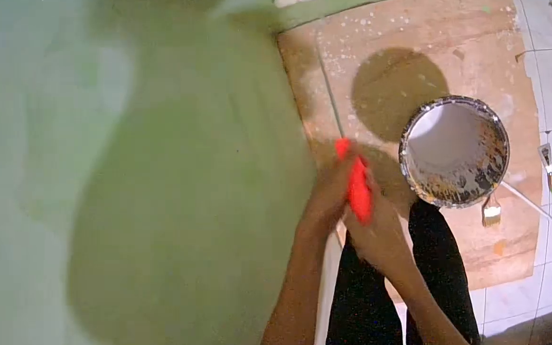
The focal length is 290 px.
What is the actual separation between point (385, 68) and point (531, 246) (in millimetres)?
944

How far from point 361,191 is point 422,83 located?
2.234 feet

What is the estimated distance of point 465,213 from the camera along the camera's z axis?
91.5 centimetres

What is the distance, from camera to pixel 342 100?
3.223 feet

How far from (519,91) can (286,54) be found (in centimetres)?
83.8

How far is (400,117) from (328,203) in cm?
68.9

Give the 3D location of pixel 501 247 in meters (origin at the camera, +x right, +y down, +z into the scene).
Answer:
(0.895, 0.298, 0.895)

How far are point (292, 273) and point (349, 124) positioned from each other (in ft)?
2.492

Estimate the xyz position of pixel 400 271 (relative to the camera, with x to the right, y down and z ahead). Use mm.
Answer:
(140, 113, 300)

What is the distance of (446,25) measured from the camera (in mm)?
759

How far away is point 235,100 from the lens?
707 millimetres

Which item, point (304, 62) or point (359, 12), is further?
point (304, 62)

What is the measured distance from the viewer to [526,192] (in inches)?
31.36

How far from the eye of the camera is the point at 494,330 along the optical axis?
0.980m

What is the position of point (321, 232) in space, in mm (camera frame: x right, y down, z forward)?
(57, 77, 369)

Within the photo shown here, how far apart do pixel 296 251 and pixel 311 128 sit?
732 millimetres

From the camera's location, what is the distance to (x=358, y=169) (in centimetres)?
38.9

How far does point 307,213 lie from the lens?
376 mm

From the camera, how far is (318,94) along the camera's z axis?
101.3cm
